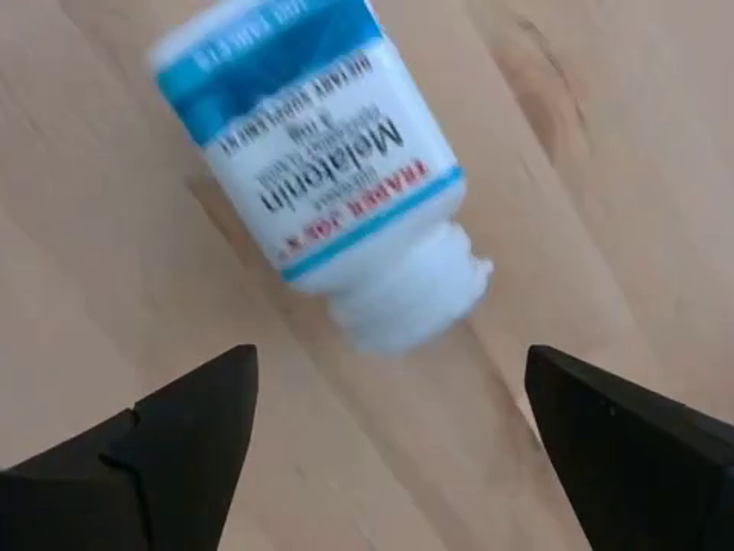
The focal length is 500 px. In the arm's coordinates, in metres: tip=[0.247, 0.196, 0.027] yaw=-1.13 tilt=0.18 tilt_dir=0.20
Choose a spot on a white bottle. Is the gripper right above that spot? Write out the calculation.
White bottle: at (285, 78)
Where the gripper would land: (396, 356)
Gap right in the image ~ -0.023 m
Gap up in the image ~ 0.059 m
Image right, in the arm's axes = (cos(yaw), sin(yaw)) = (cos(-1.13), sin(-1.13)) = (0.427, -0.904)
Image up, in the arm's axes = (-sin(yaw), cos(yaw)) = (0.904, 0.427)
Move = gap right * image right + gap up * image up = -0.023 * (0.427, -0.904) + 0.059 * (0.904, 0.427) = (0.044, 0.046) m
Goal = tip + move = (0.247, 0.196) + (0.044, 0.046) = (0.291, 0.242) m
Length of the move = sqrt(0.044**2 + 0.046**2) = 0.064 m
Lined up (within 0.02 m)? 0.064 >= 0.02, so no
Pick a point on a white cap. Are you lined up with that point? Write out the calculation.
White cap: at (404, 306)
Where the gripper would land: (396, 356)
Gap right in the image ~ 0.001 m
Gap up in the image ~ 0.012 m
Image right, in the arm's axes = (cos(yaw), sin(yaw)) = (cos(-1.13), sin(-1.13)) = (0.427, -0.904)
Image up, in the arm's axes = (-sin(yaw), cos(yaw)) = (0.904, 0.427)
Move = gap right * image right + gap up * image up = 0.001 * (0.427, -0.904) + 0.012 * (0.904, 0.427) = (0.011, 0.004) m
Goal = tip + move = (0.247, 0.196) + (0.011, 0.004) = (0.258, 0.200) m
Length of the move = sqrt(0.011**2 + 0.004**2) = 0.012 m
Lined up (within 0.02 m)? 0.012 < 0.02, so yes
